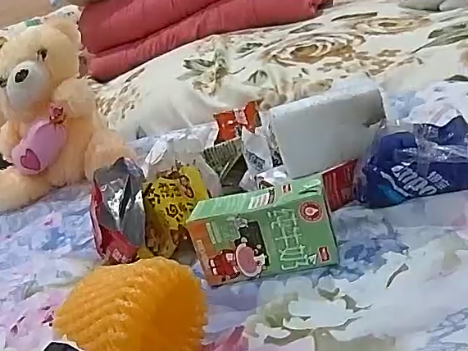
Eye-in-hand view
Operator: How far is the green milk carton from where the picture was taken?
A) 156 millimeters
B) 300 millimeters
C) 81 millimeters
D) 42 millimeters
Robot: B
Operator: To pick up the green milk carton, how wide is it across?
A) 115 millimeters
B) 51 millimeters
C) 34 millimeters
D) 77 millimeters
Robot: B
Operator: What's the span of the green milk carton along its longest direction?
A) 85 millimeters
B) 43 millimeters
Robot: A
